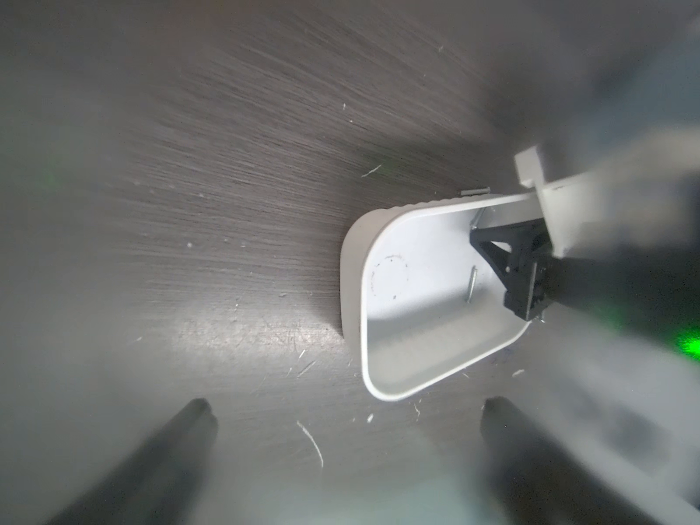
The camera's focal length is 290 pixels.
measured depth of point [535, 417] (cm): 58.0
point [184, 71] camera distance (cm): 17.7
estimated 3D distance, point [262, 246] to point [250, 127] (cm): 8.3
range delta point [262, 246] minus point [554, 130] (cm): -13.9
